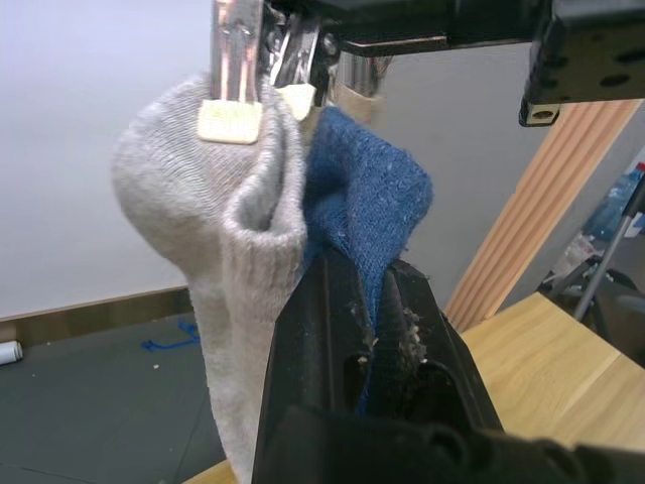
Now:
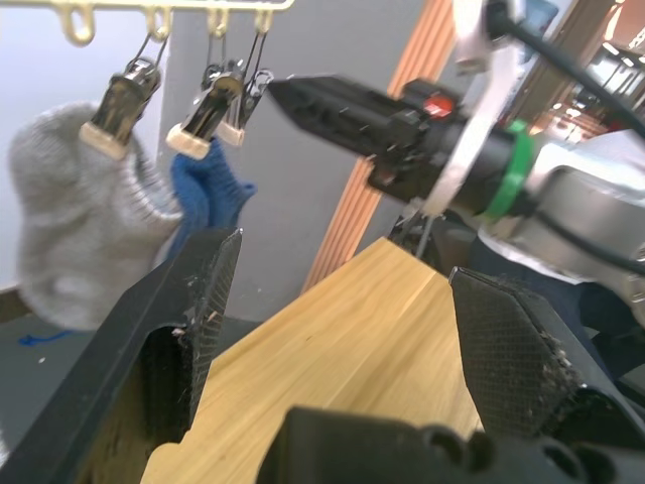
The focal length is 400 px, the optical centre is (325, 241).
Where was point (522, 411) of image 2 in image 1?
on the gripper
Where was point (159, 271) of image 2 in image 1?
on the gripper
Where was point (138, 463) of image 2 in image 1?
on the gripper
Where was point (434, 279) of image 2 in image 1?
[619, 363]
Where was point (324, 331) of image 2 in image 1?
hidden
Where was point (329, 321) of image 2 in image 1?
hidden
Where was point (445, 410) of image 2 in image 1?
out of view
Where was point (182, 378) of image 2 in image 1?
on the gripper
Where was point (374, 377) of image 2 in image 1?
out of view
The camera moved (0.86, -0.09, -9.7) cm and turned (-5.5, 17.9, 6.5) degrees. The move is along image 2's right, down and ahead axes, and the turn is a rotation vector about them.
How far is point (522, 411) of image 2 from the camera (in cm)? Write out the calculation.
In image 1: it moves with the camera, so can't triangulate
Depth ~ 7.0 cm
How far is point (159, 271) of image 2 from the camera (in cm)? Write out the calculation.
In image 1: it moves with the camera, so can't triangulate
Depth ~ 7.1 cm
